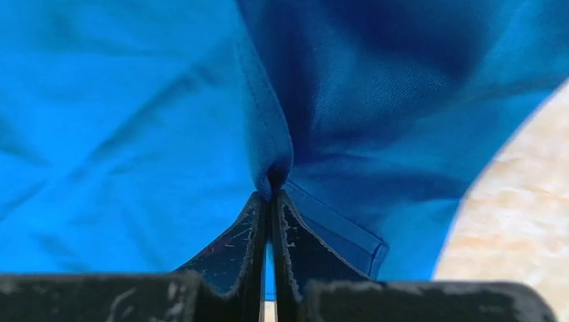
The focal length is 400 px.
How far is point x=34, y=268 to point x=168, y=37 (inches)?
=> 6.4
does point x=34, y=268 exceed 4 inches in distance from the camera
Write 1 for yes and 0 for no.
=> 1
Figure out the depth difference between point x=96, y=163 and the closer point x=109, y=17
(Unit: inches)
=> 1.2
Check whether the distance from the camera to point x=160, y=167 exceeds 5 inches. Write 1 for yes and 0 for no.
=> 1
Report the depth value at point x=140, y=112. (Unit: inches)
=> 8.1
